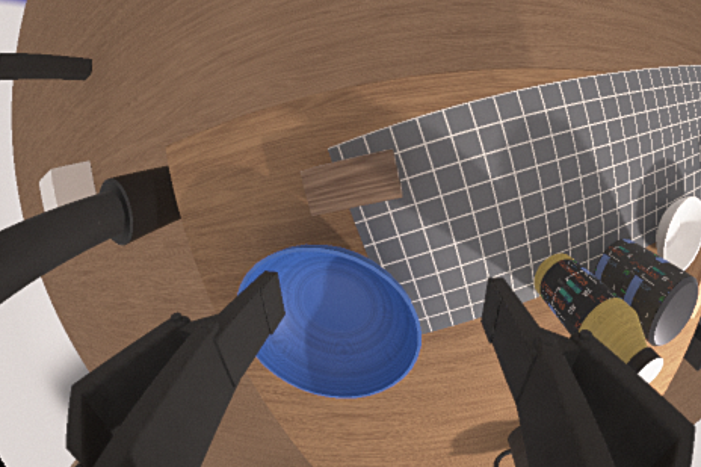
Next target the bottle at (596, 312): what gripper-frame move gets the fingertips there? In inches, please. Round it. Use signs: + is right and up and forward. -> 6, -2, 1
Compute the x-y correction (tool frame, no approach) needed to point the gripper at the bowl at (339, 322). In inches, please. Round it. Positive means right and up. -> -2, -4
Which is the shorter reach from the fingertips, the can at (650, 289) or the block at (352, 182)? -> block
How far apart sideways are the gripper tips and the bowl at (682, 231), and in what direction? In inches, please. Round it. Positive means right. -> 15
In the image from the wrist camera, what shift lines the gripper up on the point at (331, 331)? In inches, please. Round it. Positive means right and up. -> -3, -5
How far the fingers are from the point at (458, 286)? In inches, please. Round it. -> 6
